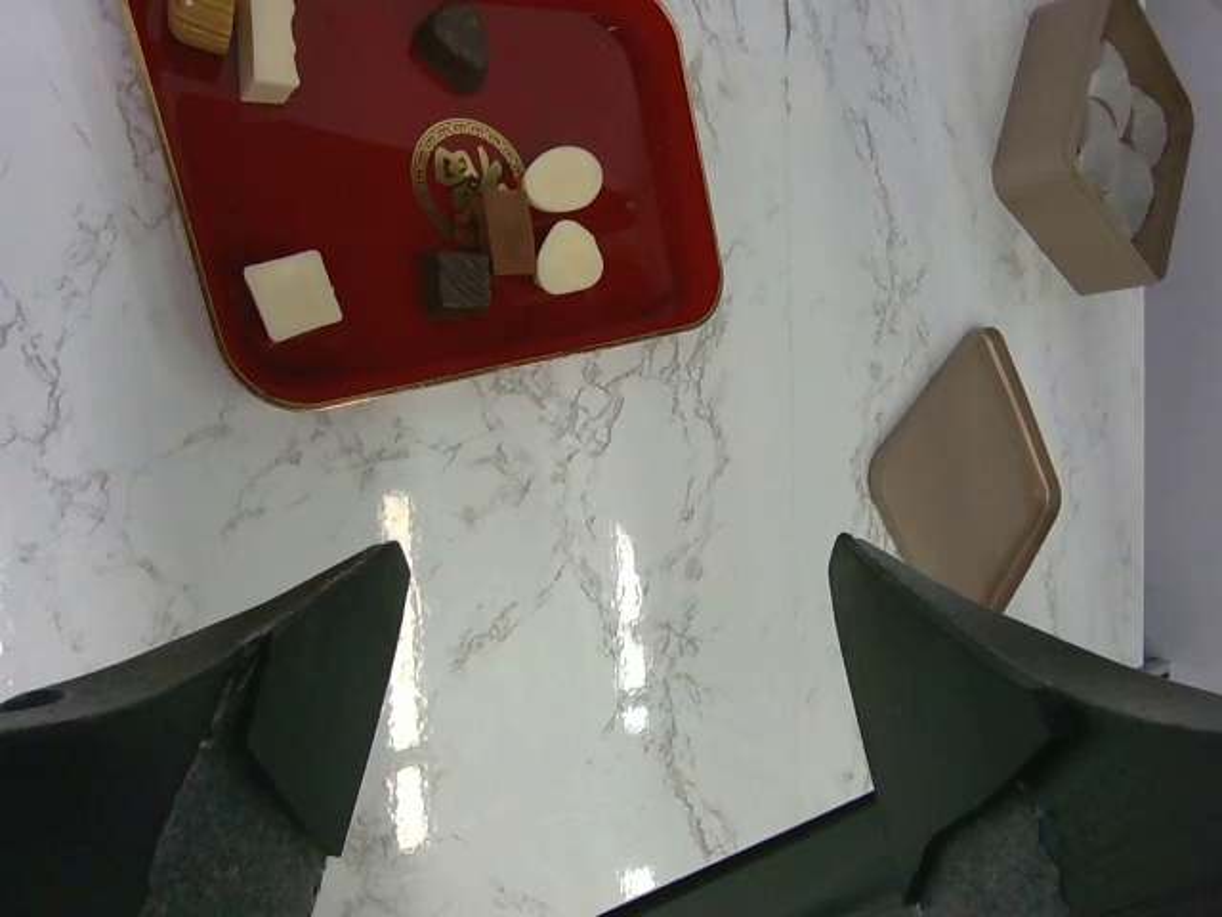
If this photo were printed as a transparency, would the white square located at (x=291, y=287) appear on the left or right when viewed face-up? Left
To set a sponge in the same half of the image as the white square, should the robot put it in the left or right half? Left
